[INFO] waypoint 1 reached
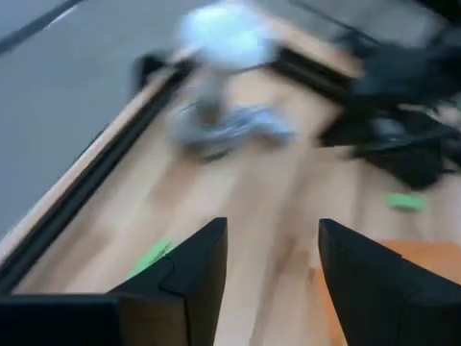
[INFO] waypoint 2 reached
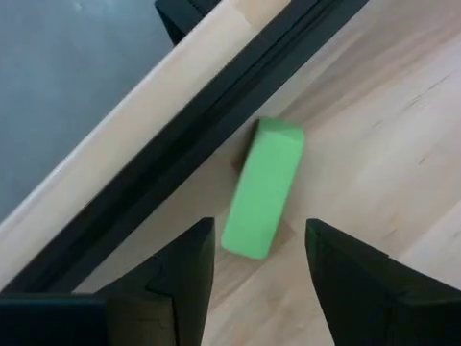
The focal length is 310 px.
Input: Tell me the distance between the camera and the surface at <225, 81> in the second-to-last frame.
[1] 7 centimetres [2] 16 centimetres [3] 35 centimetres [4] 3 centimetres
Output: 3
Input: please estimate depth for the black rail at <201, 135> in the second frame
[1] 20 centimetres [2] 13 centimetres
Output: 2
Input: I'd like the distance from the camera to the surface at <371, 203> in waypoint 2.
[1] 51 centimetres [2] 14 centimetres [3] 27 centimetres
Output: 2
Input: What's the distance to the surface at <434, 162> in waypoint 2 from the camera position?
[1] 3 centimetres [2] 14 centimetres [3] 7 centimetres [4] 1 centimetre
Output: 2
